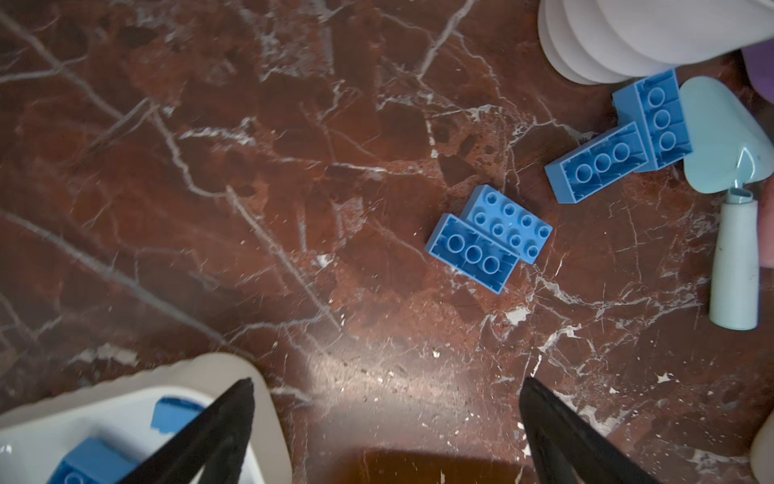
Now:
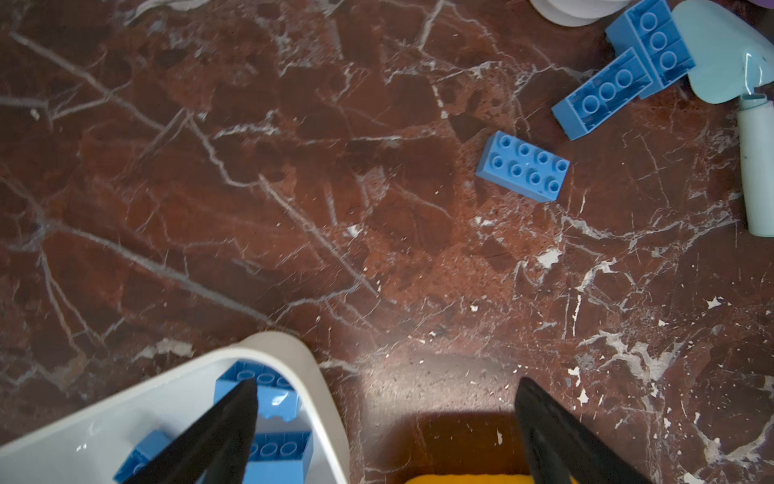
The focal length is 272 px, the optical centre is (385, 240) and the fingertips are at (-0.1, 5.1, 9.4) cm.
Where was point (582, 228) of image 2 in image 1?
[554, 290]
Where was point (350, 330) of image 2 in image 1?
[307, 359]
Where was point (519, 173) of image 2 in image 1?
[500, 233]
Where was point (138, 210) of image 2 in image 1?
[85, 203]
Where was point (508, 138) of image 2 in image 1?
[495, 194]
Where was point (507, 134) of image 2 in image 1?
[495, 189]
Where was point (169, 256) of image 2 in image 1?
[118, 259]
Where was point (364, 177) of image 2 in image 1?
[341, 206]
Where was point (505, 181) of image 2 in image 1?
[485, 237]
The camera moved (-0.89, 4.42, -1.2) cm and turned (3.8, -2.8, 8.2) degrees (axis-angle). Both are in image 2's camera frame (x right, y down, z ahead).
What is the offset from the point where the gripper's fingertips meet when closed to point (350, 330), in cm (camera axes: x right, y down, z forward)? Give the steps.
Same point in image 1: (307, 359)
Lens distortion: small
Without the rotation = (307, 359) rotated by (-3.8, 2.8, -8.2) degrees = (338, 389)
Shift in y = 389 - 330 = 59 px
Pixels from centre = 389 - 240 = 149 px
Depth = (focal length × move down - pixels from centre × move ahead) / shift = (272 × 4.42 - 149 × (-1.2)) / 59 = (1202.24 - (-178.8)) / 59 = 1381.04 / 59 = 23.4 cm
Right of the camera ≈ -3.1 cm
Down from the camera ≈ 7.2 cm
Offset = (right, down, depth) - fingertips = (-3.1, 7.2, 23.4) - (-0.1, 5.1, 9.4) = (-3.0, 2.1, 14.0) cm
Between the fingers? no
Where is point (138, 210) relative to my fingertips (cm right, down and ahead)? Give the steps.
Same point in image 1: (85, 203)
Lens distortion: small
Without the rotation = (85, 203) rotated by (-3.8, 2.8, -8.2) degrees = (113, 262)
Shift in y = 262 - 210 = 52 px
Pixels from centre = 262 - 240 = 22 px
Depth = (focal length × move down - pixels from centre × move ahead) / shift = (272 × 4.42 - 22 × (-1.2)) / 52 = (1202.24 - (-26.4)) / 52 = 1228.64 / 52 = 23.6 cm
Right of the camera = (x - centre x) × depth / focal length = (138 - 385) × 23.6 / 272 = -21.4 cm
Down from the camera = (y - centre y) × depth / focal length = (210 - 240) × 23.6 / 272 = -2.6 cm
Offset = (right, down, depth) - fingertips = (-21.4, -2.6, 23.6) - (-0.1, 5.1, 9.4) = (-21.3, -7.7, 14.2) cm
Between the fingers? no
